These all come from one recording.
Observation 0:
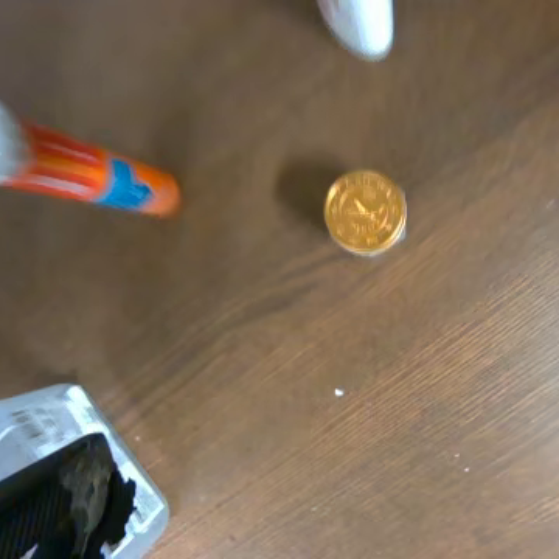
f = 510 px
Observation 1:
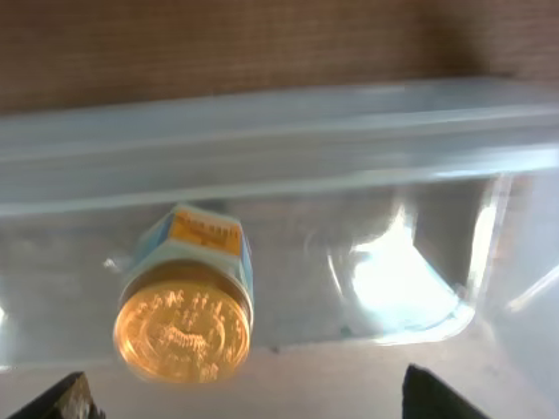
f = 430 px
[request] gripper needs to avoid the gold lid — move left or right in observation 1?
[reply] right
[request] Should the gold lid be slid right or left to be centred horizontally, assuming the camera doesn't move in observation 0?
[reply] left
